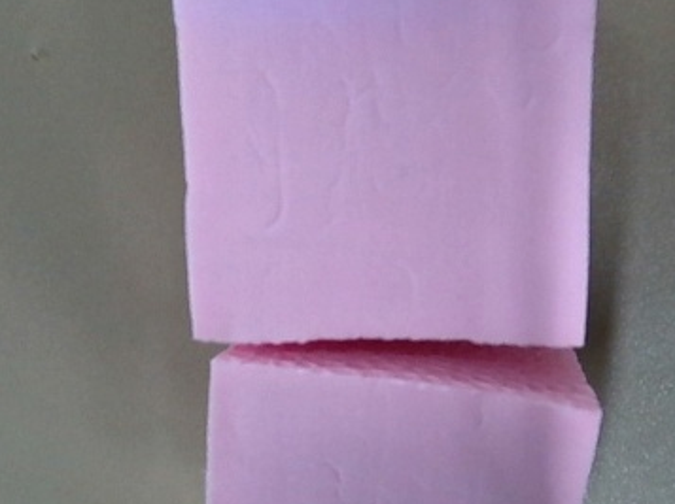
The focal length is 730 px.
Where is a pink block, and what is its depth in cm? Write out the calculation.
Position in the image: (386, 65)
Opposite edges: (184, 124), (588, 124)
Apparent size = 588 - 184 = 404 px
Physical size: about 5.8 cm
Distance = focal length * physical size / apparent size = 730 * 5.8 / 404 = 10.5 cm
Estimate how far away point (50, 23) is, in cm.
16.3
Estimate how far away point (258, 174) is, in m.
0.105
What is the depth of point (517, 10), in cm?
10.1
